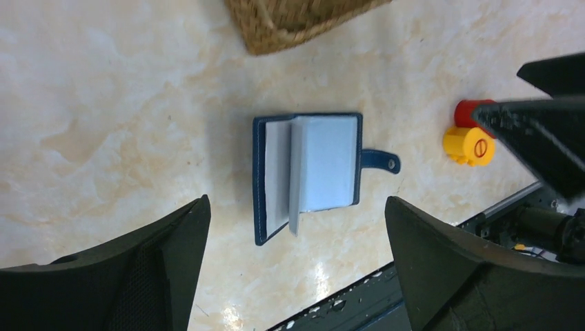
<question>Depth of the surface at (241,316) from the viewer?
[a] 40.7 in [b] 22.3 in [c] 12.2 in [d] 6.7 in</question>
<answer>c</answer>
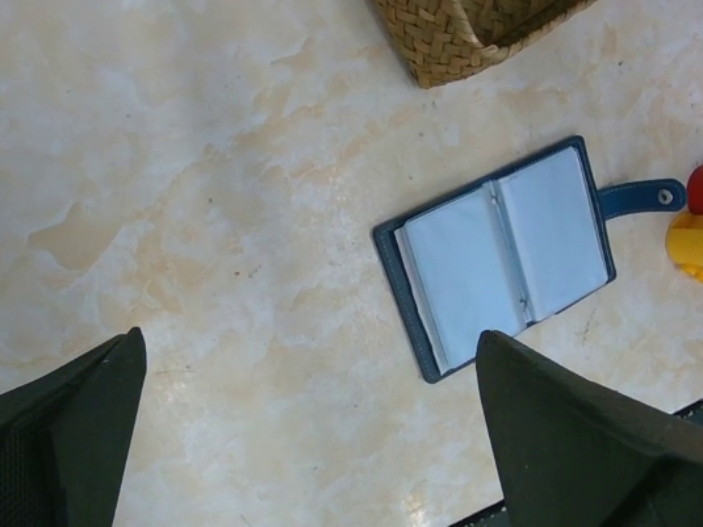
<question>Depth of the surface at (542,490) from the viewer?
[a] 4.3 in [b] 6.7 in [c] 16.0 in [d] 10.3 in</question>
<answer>a</answer>
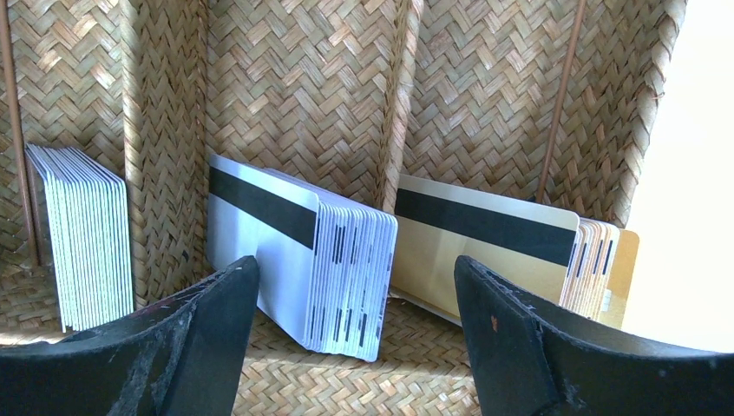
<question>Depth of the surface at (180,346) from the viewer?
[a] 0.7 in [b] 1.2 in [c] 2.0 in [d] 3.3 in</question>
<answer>d</answer>
